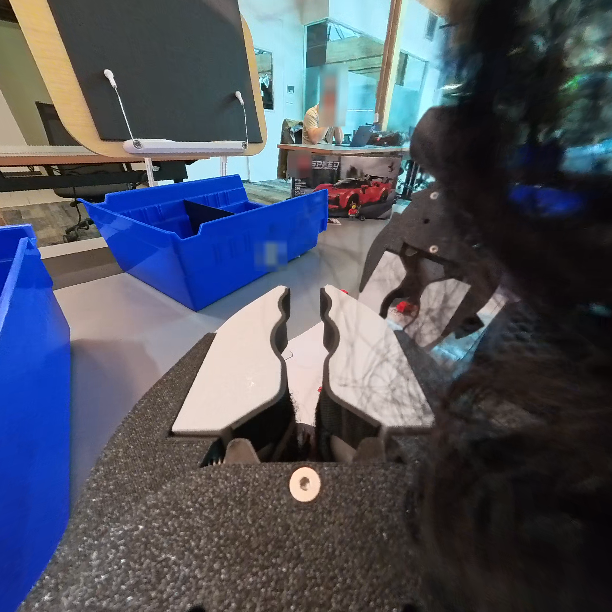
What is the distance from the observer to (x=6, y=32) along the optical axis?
337.1 cm

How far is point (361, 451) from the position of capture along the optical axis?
5.8cm

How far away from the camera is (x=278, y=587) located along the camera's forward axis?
3.8cm

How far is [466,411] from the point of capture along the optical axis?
0.065 m

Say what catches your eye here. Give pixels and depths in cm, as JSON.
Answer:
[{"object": "blue divided bin", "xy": [205, 251], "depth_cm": 27.7}, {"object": "booklet", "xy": [302, 361], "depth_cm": 24.9}]

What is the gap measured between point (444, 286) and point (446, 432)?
150mm

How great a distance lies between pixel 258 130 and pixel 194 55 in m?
0.147

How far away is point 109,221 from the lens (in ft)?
1.017

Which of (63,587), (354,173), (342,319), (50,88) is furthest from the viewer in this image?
(354,173)

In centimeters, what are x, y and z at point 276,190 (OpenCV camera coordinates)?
(-51.8, -202.9, 450.8)

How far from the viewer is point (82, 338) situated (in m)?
0.264

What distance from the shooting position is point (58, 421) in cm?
16.3

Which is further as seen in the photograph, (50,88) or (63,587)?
(50,88)

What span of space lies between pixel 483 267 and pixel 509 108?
0.139 meters

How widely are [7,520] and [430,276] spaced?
0.843 feet

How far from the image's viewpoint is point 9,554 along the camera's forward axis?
90mm

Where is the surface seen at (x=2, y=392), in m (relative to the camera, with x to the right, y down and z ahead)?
(-0.127, 0.036, 0.108)

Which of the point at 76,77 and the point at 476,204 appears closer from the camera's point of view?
the point at 476,204
